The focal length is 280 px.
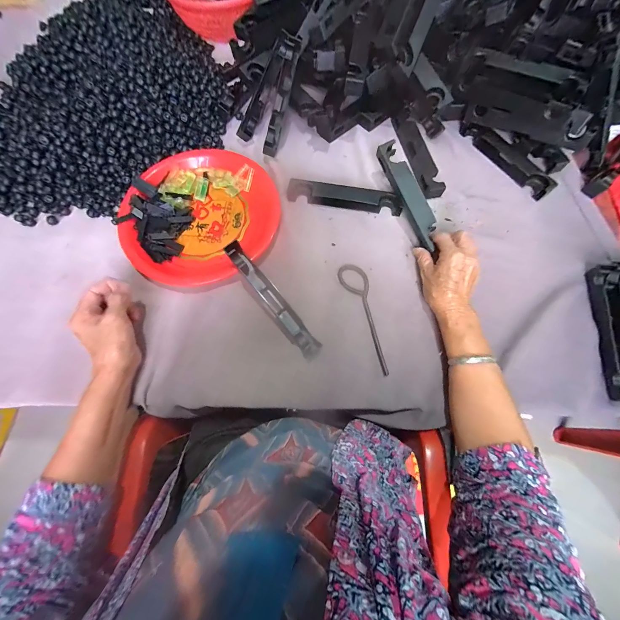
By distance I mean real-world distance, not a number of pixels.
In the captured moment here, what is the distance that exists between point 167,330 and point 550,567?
0.47 m

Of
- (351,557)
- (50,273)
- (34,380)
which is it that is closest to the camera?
(351,557)

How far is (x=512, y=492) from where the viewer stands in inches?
11.13

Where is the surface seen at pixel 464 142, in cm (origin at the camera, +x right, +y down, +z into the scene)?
(29.9, -32.3, 53.4)

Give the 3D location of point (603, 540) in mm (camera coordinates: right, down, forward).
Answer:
(906, 711, 855)

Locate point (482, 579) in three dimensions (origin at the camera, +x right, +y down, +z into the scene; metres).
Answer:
(0.130, 0.204, 0.209)

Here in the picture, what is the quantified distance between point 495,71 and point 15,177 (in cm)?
87.1

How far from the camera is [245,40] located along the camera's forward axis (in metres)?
0.53

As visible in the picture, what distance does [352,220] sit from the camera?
48.2 cm

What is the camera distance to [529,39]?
18.28 inches

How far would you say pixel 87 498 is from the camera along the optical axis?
307 millimetres

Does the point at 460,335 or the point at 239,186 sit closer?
the point at 460,335

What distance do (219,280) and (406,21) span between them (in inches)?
20.53

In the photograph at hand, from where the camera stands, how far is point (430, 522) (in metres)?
0.36

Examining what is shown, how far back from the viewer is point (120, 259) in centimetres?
48.1

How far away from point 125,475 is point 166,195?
437 mm

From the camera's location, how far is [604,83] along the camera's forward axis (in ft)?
1.39

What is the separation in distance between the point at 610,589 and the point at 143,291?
1.49m

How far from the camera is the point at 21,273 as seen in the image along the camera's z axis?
46.0 centimetres

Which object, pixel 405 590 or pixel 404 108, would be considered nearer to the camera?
pixel 405 590

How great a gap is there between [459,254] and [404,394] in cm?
20.6

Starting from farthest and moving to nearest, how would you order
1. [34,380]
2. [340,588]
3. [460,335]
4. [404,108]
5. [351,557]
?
[404,108]
[34,380]
[460,335]
[351,557]
[340,588]

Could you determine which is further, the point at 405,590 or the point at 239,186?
the point at 239,186
